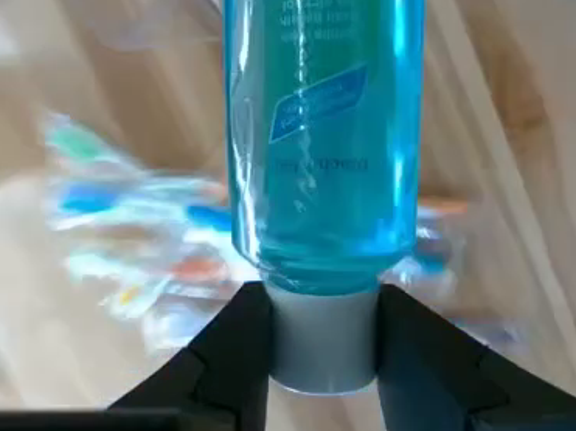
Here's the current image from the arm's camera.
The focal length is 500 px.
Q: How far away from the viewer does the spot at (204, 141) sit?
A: Depth: 24.9 centimeters.
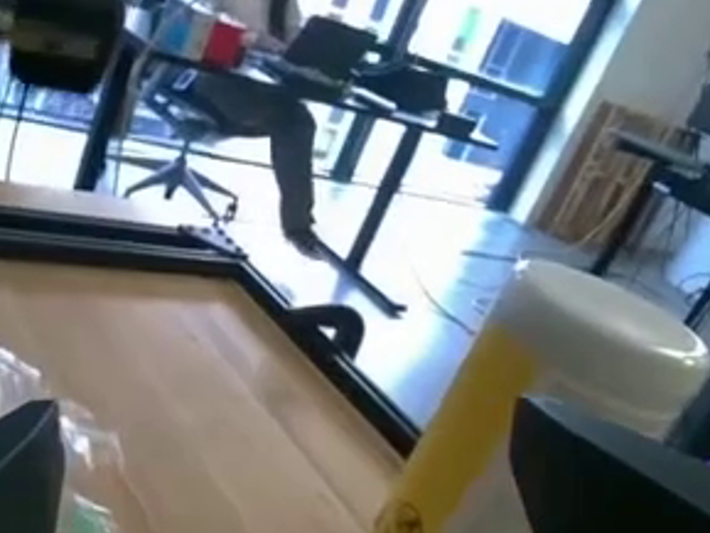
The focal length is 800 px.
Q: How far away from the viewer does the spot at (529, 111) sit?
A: Depth: 548.5 centimeters.
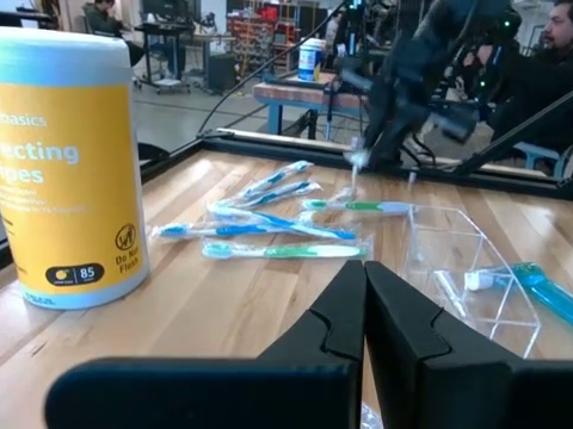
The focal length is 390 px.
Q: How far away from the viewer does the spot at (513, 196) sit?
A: Depth: 65.8 centimeters.
